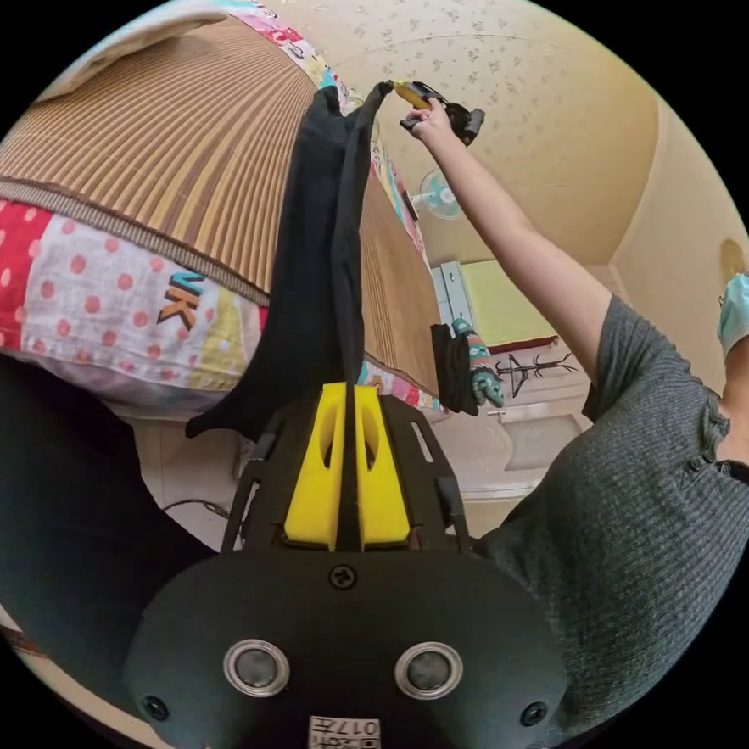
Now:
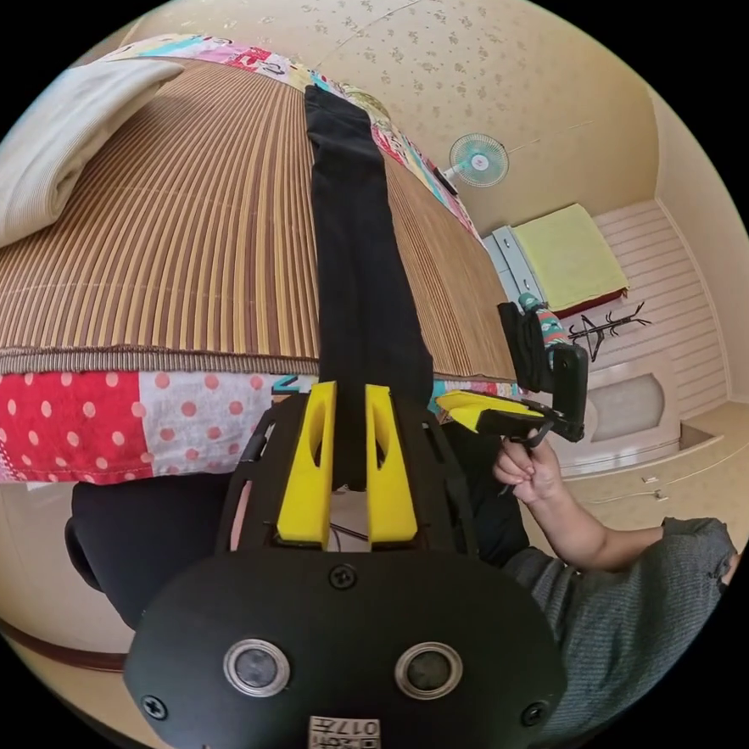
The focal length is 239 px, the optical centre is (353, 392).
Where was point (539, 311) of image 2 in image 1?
[470, 336]
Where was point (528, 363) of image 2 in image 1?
[451, 382]
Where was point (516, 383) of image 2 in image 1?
[437, 399]
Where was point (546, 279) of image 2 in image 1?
[482, 316]
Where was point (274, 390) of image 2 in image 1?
[173, 281]
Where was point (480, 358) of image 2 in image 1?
[407, 359]
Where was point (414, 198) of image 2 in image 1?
[375, 204]
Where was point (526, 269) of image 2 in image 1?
[464, 304]
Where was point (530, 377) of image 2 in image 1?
[452, 395]
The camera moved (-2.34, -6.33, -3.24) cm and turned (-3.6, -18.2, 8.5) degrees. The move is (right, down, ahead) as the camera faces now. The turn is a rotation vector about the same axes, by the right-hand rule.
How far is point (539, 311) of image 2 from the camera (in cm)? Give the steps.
Match in image 1: (470, 336)
Lens distortion: too large to triangulate
Estimated depth ≈ 82.5 cm
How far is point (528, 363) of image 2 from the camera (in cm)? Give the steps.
Match in image 1: (451, 382)
Lens distortion: too large to triangulate
Estimated depth ≈ 85.0 cm
